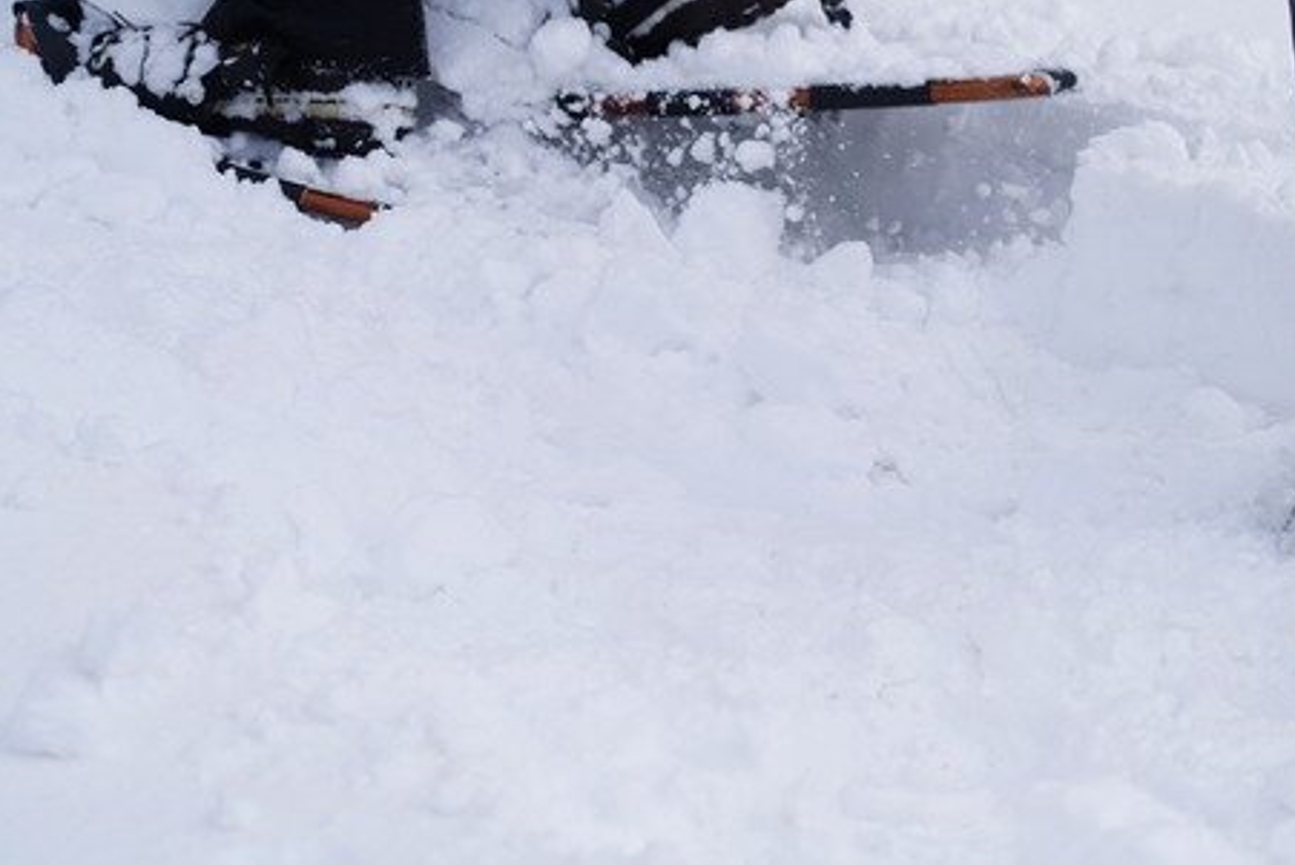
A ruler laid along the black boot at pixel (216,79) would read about 0.32 metres.
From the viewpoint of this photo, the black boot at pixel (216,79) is 2.13 metres away.
